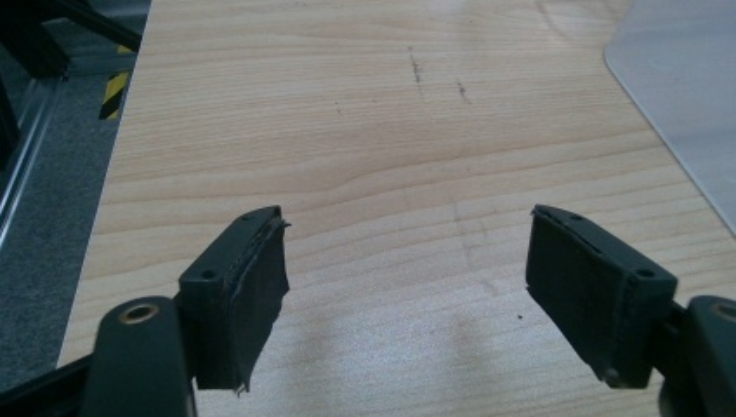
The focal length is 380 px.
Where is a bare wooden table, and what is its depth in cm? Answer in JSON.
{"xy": [348, 131], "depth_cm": 17.1}
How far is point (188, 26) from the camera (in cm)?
21.4
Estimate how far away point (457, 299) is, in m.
0.129
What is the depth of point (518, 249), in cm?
13.9
